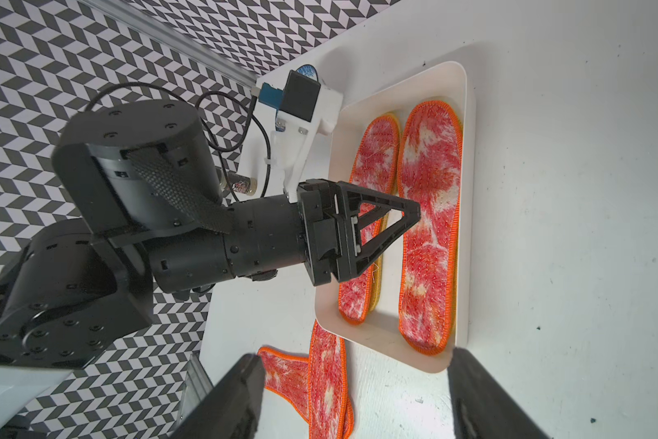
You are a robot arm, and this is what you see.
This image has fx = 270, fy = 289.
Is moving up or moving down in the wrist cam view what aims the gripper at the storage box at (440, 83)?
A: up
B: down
A

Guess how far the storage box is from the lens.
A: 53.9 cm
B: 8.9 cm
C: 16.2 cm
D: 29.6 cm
D

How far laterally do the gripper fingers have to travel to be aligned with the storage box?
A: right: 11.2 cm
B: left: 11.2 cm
A

